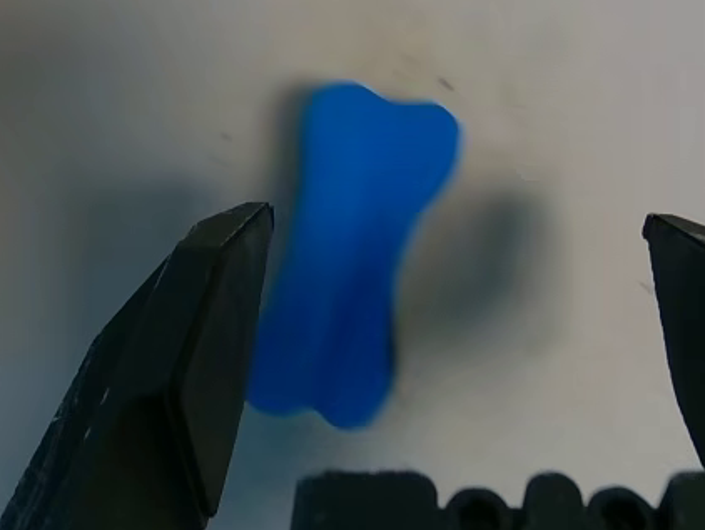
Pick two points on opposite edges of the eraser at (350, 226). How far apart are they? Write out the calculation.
Physical size ≈ 6.4 cm
Opposite edges: (303, 408), (384, 97)
Size in pixels = √((384 - 303)² + (408 - 97)²) = 321 px
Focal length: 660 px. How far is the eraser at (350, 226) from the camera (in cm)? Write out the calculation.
Depth = focal length × physical size / size in pixels = 660 × 6.4 / 321 = 13.2 cm
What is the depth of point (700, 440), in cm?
10.1
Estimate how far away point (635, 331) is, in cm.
13.5
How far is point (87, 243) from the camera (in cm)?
14.0
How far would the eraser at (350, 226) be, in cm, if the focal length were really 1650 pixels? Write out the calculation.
Depth = focal length × physical size / size in pixels = 1650 × 6.4 / 321 = 32.9 cm
